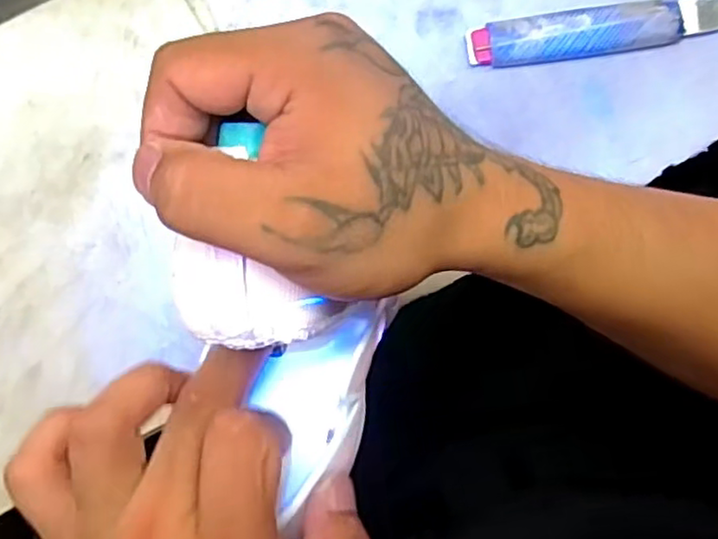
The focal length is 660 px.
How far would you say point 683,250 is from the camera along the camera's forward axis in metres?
0.231

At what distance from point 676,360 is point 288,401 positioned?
162 mm

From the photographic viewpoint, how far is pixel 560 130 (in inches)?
14.85

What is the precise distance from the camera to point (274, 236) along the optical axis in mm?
183

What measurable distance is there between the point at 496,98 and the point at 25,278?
30.6 cm

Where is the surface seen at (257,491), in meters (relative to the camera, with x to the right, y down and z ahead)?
(-0.034, 0.074, 0.235)

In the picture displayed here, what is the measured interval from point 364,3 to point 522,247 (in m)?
0.236

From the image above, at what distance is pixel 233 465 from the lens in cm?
23.4

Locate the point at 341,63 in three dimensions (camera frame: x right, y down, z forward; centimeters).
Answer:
(-0.5, -6.1, 18.8)

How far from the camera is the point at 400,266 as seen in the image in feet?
0.680

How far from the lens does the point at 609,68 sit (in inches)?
14.73

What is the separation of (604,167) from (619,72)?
0.194 feet

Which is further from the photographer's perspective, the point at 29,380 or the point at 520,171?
the point at 29,380

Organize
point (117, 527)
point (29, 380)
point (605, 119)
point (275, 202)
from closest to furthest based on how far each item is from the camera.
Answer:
point (275, 202) → point (117, 527) → point (605, 119) → point (29, 380)

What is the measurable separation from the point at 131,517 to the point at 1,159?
0.276 m

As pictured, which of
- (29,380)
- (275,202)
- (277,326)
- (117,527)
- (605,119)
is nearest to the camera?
(275,202)

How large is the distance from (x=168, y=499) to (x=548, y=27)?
31.0cm

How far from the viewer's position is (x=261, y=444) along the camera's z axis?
0.778 feet

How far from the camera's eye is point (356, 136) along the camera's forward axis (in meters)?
0.187

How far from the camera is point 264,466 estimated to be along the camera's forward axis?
0.778 feet

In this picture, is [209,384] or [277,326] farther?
[209,384]

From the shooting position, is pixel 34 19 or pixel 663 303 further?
pixel 34 19

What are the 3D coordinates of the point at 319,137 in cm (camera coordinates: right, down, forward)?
(-1.1, -3.9, 18.8)
